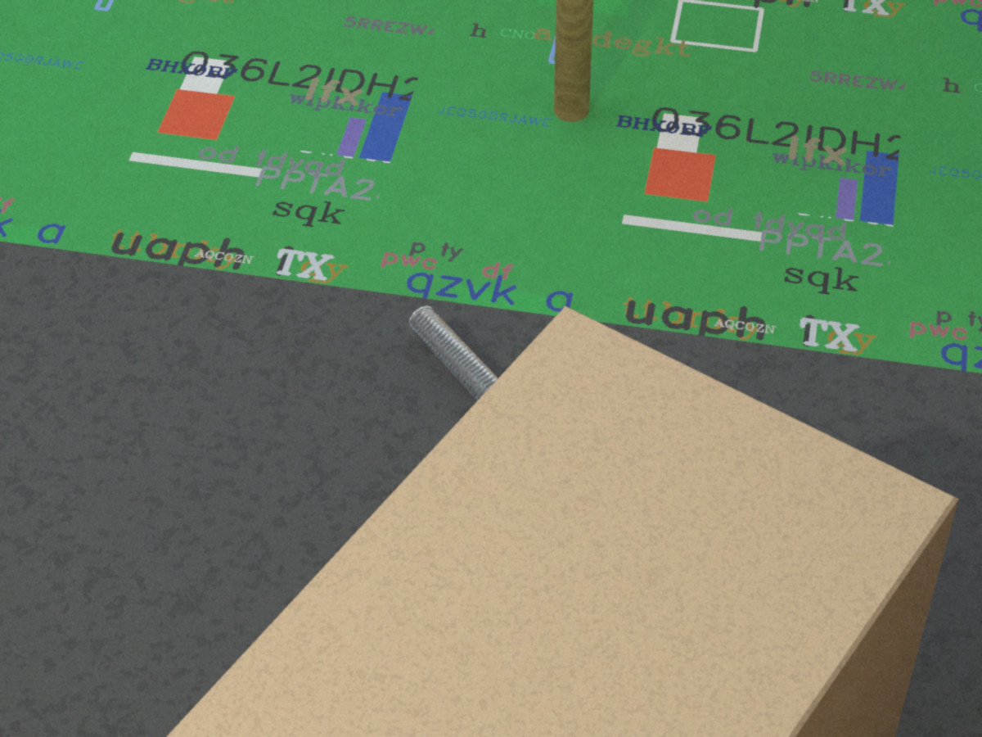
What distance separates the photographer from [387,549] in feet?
1.218

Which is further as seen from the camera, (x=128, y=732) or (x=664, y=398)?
(x=128, y=732)

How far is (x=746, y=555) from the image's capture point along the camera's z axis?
1.214 feet

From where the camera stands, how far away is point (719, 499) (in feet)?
1.242

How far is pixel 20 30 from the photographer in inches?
65.01

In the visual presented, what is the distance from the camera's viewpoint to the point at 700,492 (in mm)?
380

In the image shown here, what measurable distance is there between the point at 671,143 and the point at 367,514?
1098 millimetres

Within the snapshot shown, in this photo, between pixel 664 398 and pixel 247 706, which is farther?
pixel 664 398

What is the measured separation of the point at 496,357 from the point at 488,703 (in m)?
0.185

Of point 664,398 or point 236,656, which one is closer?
point 664,398

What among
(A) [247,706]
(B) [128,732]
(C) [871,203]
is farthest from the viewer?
(C) [871,203]

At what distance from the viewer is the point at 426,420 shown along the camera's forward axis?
1.672 ft

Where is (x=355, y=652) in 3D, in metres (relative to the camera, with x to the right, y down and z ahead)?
(-0.024, 0.050, 0.356)

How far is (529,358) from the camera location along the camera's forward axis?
0.403 meters

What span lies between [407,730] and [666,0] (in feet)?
4.549

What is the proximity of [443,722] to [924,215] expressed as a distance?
1.211 metres

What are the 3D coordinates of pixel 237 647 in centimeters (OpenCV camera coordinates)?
(-5.8, 6.4, 46.4)

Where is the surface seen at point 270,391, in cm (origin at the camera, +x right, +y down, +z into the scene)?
(-5.6, 0.6, 51.6)

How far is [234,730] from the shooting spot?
1.134 feet

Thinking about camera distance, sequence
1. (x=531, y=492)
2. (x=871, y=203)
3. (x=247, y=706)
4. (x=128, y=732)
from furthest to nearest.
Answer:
(x=871, y=203)
(x=128, y=732)
(x=531, y=492)
(x=247, y=706)

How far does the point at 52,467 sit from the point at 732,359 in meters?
0.175

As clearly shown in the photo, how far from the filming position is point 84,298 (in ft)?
1.768

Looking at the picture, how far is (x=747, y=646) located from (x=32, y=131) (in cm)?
129.7
